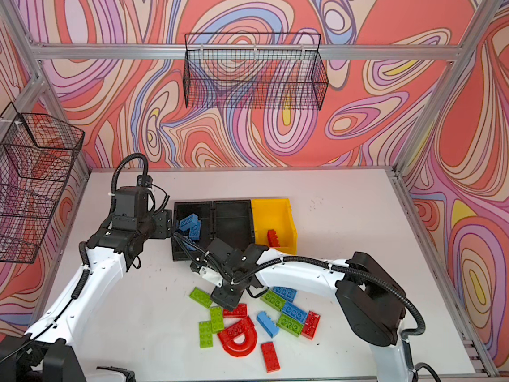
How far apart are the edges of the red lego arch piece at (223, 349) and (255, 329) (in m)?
0.093
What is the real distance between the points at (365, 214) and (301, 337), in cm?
49.0
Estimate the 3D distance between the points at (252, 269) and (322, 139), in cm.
72.4
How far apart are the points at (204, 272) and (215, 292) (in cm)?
5.6
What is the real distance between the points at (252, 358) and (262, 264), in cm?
32.6
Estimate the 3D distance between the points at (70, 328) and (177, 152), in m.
0.864
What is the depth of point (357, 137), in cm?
118.8
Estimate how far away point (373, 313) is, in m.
0.495
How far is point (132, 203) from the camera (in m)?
0.627
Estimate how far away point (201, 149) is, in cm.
122.2
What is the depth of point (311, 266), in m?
0.568
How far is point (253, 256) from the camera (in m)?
0.664
